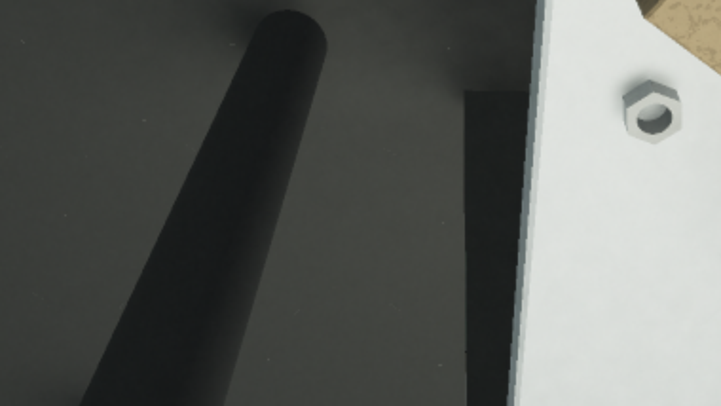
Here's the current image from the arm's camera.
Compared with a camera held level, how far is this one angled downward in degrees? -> 55
